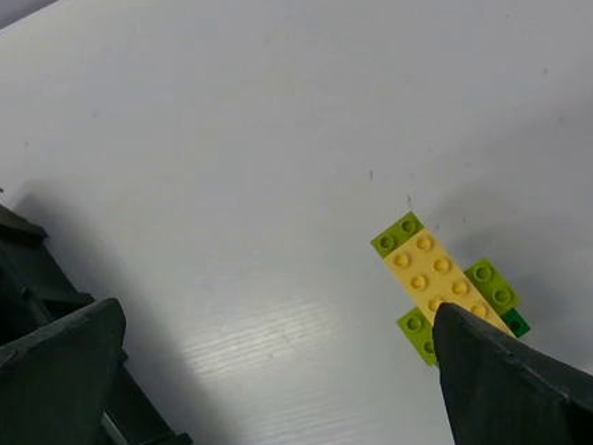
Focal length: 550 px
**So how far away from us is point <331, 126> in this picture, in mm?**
452mm

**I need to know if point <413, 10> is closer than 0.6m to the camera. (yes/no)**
yes

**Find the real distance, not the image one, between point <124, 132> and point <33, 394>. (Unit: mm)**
442mm

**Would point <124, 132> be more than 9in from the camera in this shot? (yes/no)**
yes

